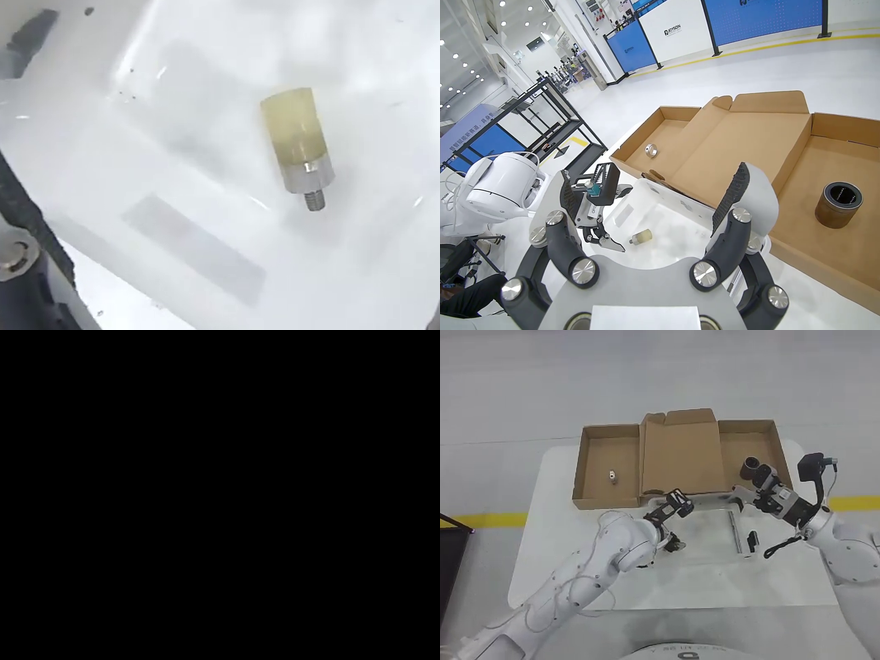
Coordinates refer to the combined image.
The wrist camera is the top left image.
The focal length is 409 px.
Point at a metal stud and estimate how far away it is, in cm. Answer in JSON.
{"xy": [294, 145], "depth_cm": 18.4}
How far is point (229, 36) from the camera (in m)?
0.20
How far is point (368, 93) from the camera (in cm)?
19.8
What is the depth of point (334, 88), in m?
0.20
